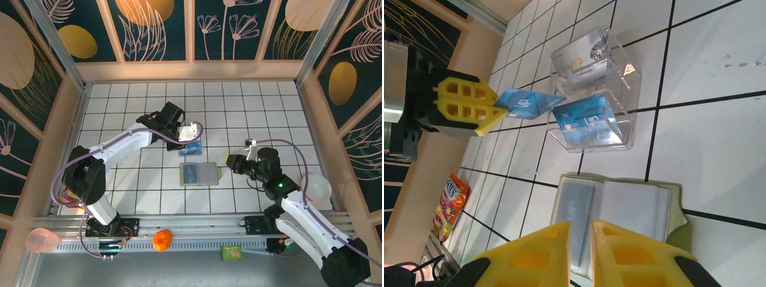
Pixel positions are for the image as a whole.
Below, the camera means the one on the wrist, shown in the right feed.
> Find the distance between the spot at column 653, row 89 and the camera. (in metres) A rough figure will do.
roughly 0.26 m
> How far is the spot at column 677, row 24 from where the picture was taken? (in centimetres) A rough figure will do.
roughly 26 cm
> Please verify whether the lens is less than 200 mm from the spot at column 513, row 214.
no
